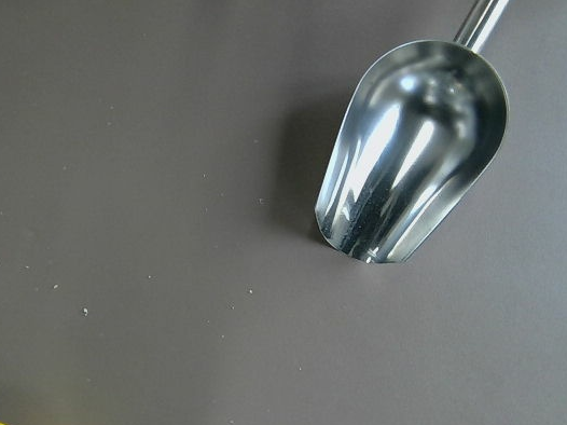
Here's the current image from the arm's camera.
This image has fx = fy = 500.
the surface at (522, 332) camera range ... 0.347 meters
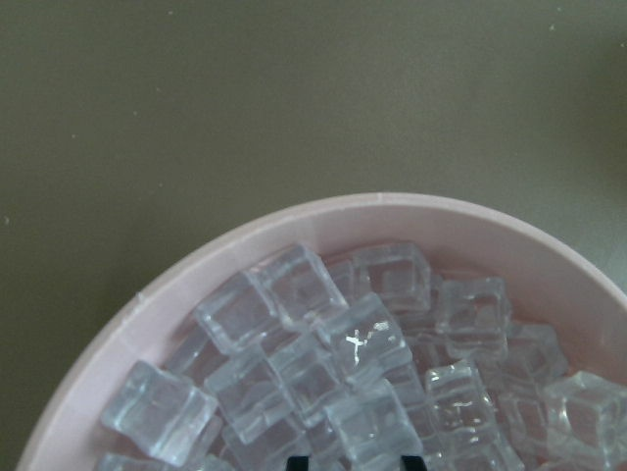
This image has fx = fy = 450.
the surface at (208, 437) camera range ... 0.154 meters
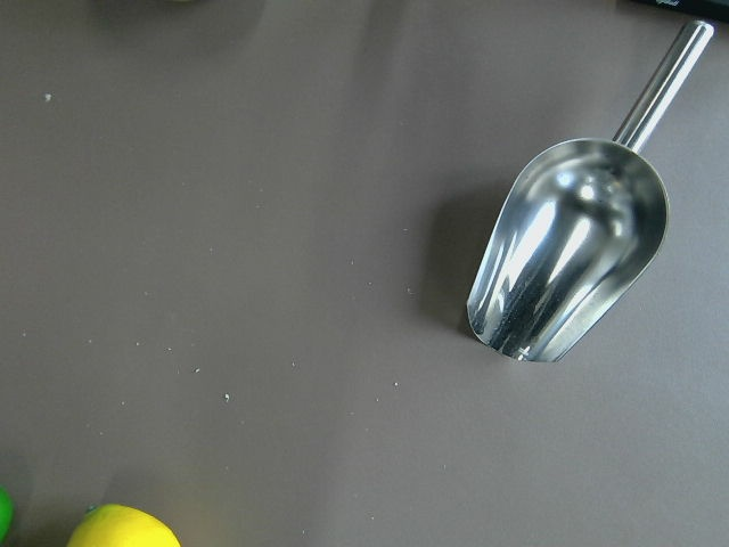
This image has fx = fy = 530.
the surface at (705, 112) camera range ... 0.381 meters
